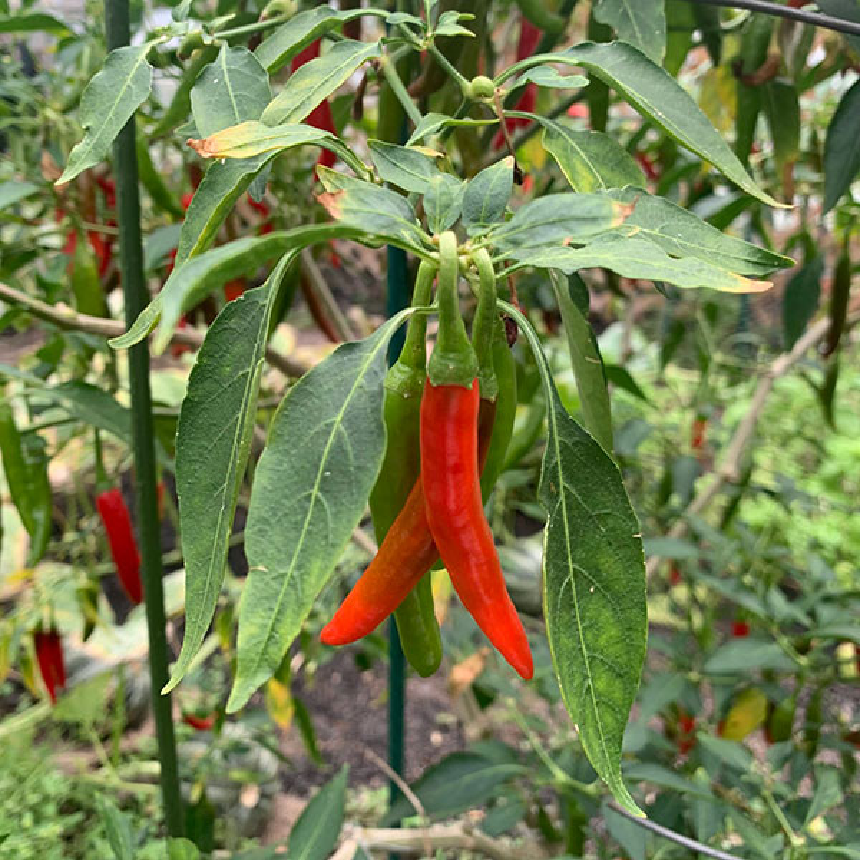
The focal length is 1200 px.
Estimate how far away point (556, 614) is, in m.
0.261
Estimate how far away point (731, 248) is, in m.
0.266
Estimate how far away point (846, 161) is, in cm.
37.2
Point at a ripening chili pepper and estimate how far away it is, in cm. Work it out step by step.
Location: (460, 472)
Opposite edges: (443, 235), (521, 674)
Apparent size = √((521 - 443)² + (674 - 235)²) = 446 px
Actual size ≈ 10.0 cm
Depth = focal length · actual size / apparent size = 1200 · 10.0 / 446 = 26.9 cm
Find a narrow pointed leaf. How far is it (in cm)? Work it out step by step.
Location: (592, 582)
Opposite edges: (510, 307), (631, 810)
Apparent size = √((631 - 510)² + (810 - 307)²) = 517 px
Actual size ≈ 11.4 cm
Depth = focal length · actual size / apparent size = 1200 · 11.4 / 517 = 26.5 cm
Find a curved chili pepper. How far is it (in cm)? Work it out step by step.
Location: (404, 478)
Opposite edges: (422, 263), (422, 675)
Apparent size = 675 - 263 = 412 px
Actual size ≈ 10.1 cm
Depth = focal length · actual size / apparent size = 1200 · 10.1 / 412 = 29.4 cm
